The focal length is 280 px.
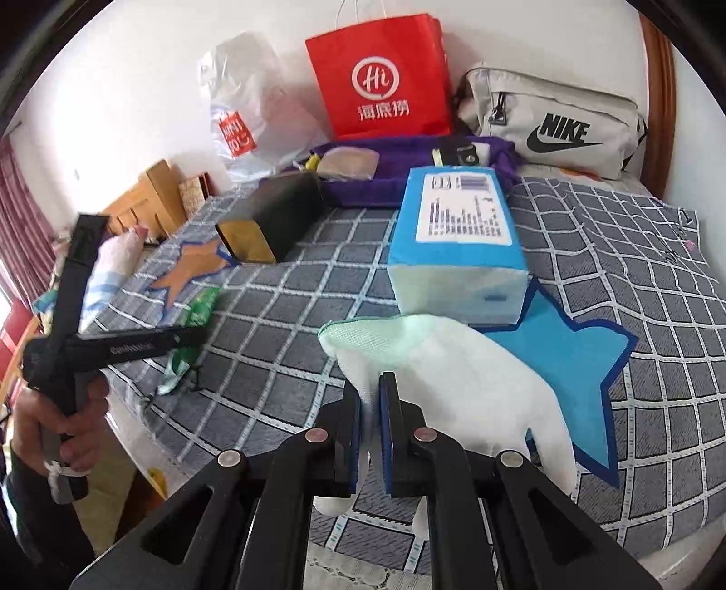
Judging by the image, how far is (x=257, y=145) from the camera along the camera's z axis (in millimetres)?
438

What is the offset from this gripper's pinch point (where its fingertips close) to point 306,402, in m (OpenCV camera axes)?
(-0.042, 0.025, 0.046)

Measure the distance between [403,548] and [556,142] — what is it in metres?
0.527

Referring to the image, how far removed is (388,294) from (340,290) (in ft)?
0.142

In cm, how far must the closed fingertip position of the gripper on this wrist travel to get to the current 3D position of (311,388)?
6.8

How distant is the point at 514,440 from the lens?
0.111 m

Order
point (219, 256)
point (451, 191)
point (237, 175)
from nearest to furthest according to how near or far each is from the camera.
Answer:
1. point (451, 191)
2. point (219, 256)
3. point (237, 175)

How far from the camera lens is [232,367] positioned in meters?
0.208

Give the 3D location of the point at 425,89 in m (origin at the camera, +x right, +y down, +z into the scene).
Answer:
(0.095, -0.366, 0.353)

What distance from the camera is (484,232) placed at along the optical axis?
0.549ft

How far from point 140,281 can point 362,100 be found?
49.9cm

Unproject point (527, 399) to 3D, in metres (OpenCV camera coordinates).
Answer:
(0.080, 0.045, 0.119)

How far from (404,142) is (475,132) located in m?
0.134

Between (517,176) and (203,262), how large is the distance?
418mm

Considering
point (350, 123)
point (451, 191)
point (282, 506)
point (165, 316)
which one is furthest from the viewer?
point (350, 123)

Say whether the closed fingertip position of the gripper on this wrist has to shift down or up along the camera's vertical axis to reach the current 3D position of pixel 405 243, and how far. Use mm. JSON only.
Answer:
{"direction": "up", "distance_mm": 79}

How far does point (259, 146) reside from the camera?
44.2 cm

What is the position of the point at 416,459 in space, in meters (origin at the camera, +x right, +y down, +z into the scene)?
(0.013, 0.042, 0.070)

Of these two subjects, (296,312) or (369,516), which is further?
(296,312)

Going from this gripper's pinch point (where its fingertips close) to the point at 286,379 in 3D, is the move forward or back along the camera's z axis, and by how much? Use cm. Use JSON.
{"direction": "forward", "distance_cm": 6.1}

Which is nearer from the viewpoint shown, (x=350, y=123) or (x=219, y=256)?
(x=219, y=256)

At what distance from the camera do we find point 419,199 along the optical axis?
0.211 m

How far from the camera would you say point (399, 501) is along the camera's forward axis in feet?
0.400

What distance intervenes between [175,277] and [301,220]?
0.691 ft

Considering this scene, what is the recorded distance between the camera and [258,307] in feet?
0.818

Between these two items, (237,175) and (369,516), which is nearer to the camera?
(369,516)

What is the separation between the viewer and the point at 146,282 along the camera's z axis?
13.66 inches
